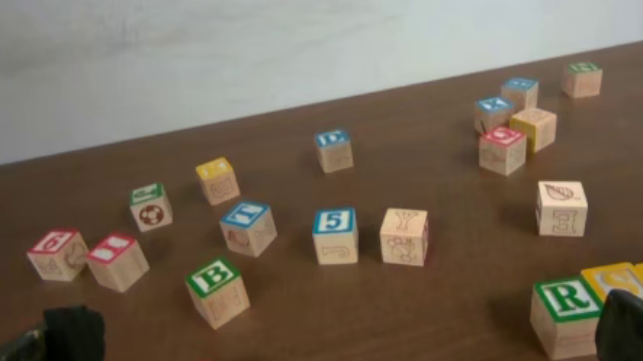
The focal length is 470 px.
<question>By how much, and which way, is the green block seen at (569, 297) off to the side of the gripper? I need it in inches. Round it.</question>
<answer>5 right</answer>
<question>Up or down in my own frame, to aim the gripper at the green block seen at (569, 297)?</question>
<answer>down</answer>
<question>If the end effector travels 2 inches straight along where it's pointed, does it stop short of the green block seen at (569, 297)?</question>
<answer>yes</answer>
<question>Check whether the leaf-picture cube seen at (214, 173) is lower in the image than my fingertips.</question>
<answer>no</answer>
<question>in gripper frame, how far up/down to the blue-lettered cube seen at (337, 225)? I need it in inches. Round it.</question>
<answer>5 down</answer>
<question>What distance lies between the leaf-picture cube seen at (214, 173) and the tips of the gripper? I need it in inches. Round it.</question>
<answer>14</answer>
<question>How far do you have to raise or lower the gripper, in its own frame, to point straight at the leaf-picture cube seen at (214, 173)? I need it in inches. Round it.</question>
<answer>5 down</answer>
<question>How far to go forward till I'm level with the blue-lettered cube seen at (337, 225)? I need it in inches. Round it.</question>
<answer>9</answer>
